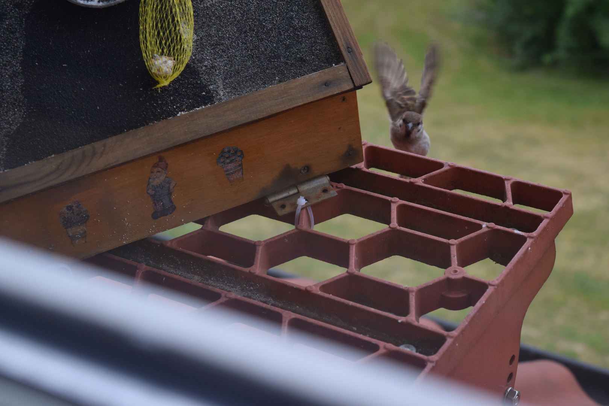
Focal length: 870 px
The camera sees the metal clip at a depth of 66 cm.
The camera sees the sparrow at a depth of 99 cm.
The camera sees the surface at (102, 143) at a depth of 57 cm.
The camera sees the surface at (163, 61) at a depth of 57 cm.
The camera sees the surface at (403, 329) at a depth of 54 cm.
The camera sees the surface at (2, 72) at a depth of 56 cm.
